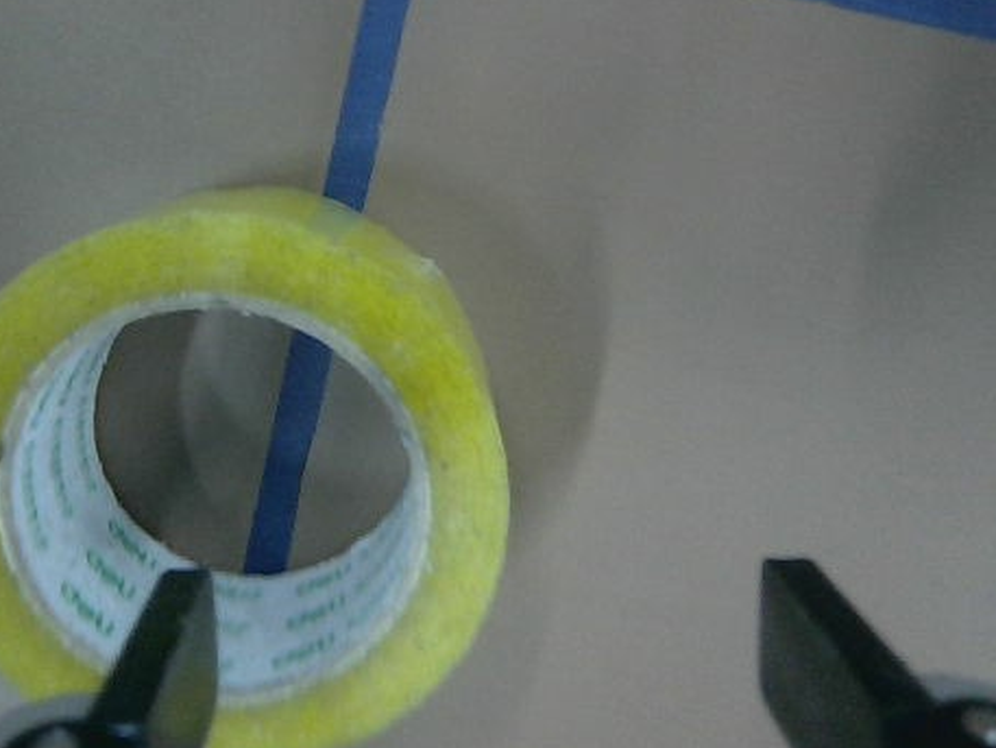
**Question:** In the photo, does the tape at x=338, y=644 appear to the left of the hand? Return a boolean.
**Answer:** True

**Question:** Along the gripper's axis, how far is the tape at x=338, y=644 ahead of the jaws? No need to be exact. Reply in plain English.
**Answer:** Measured along the approach axis, the fingertips are short of the tape at x=338, y=644 by 3 cm.

